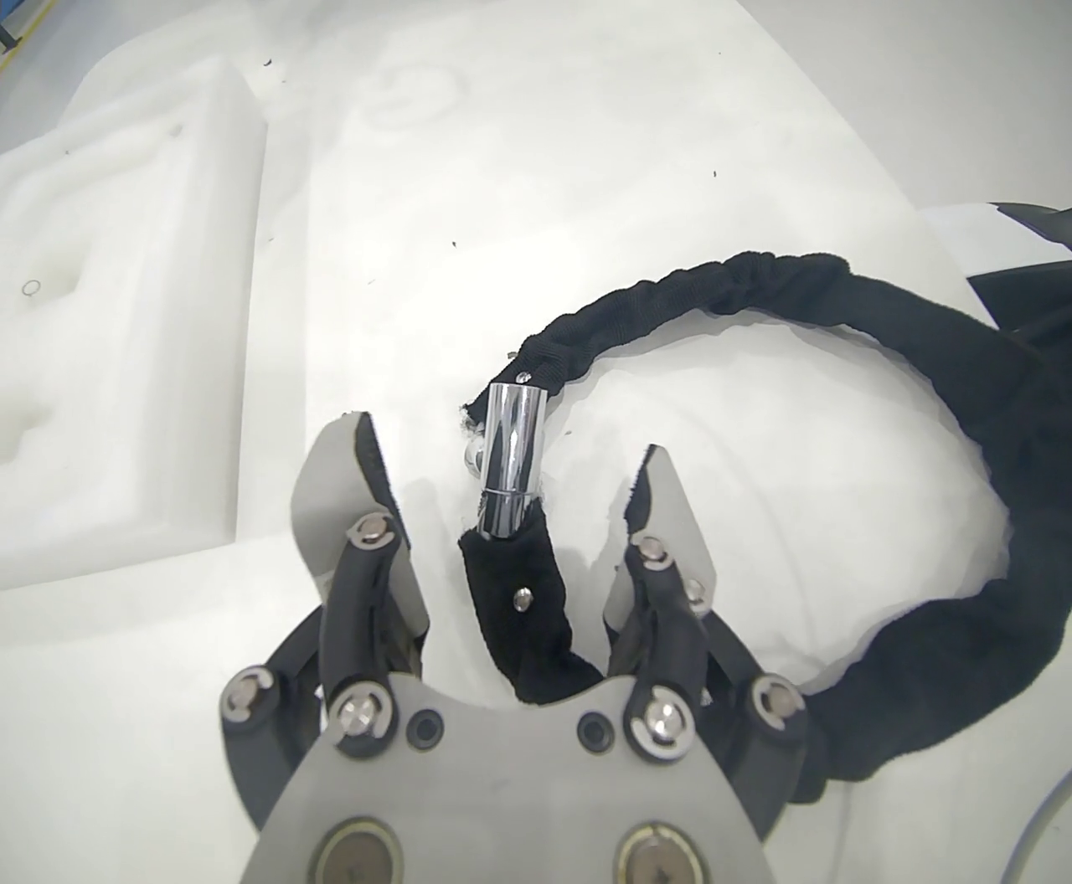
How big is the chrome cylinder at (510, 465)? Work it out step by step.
Real size ~ 4.5 cm
Endpoints: (504, 538), (518, 383)
Apparent size = sqrt((518 - 504)**2 + (538 - 383)**2) = 156 px
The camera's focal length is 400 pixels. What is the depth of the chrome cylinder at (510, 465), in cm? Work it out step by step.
Depth = focal length * real size / apparent size = 400 * 4.5 / 156 = 11.5 cm
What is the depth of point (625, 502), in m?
0.147
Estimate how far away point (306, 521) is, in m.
0.088
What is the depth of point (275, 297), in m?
0.208
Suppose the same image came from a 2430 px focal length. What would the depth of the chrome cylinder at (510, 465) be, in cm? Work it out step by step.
Depth = focal length * real size / apparent size = 2430 * 4.5 / 156 = 70.1 cm
